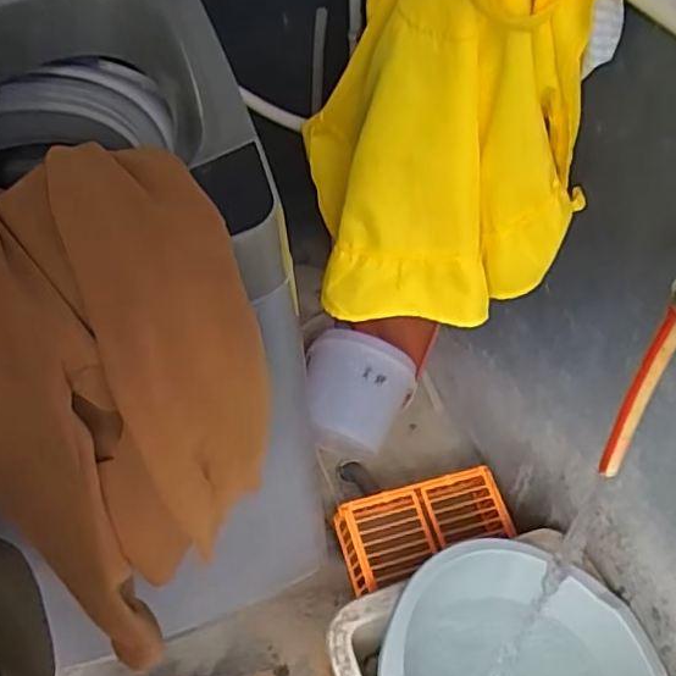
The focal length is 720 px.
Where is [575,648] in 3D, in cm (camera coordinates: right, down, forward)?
(31.3, 41.1, 96.9)

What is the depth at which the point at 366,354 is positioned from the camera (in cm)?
125.2

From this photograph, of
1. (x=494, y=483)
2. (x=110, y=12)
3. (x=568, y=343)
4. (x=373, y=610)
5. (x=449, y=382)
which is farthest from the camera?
(x=449, y=382)

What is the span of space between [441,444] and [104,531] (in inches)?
36.14

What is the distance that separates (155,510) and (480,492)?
0.769 m

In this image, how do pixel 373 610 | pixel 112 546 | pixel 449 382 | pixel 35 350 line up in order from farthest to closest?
pixel 449 382 > pixel 373 610 > pixel 112 546 > pixel 35 350

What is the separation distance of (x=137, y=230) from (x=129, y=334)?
7.4cm

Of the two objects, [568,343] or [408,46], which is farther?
[568,343]

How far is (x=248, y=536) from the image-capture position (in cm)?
100.3

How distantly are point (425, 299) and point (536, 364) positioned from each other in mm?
288

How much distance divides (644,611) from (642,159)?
1.969 ft

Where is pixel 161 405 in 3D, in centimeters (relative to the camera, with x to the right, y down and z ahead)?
(-13.0, 5.0, 52.0)

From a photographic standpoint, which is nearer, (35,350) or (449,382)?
(35,350)

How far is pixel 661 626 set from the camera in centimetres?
93.2

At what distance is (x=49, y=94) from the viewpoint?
31.16 inches

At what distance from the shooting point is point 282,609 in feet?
3.931

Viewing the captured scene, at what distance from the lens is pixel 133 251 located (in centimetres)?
46.9

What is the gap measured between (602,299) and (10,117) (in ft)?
2.307

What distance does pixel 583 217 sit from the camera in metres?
0.783

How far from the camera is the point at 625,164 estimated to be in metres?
0.709

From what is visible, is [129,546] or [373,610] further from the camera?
[373,610]

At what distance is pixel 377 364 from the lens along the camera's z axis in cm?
125.0

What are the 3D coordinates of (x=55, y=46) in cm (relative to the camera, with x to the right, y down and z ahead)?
(-30.4, -31.3, 75.9)
